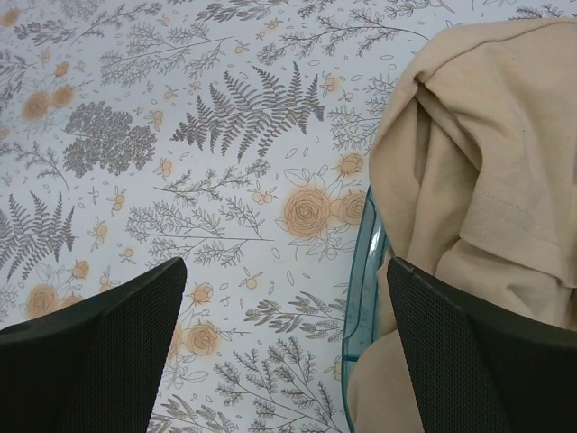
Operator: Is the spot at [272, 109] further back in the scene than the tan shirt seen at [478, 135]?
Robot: yes
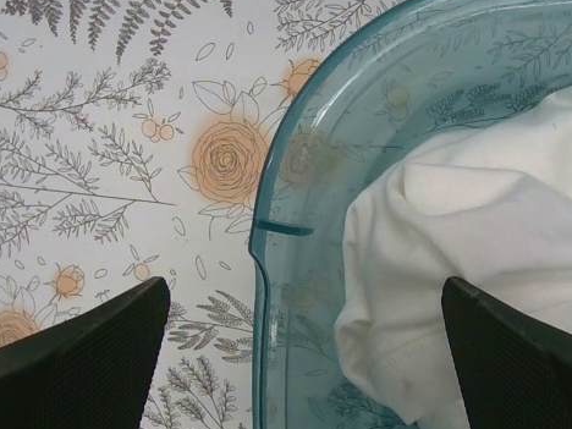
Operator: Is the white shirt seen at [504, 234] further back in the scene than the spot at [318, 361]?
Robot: no
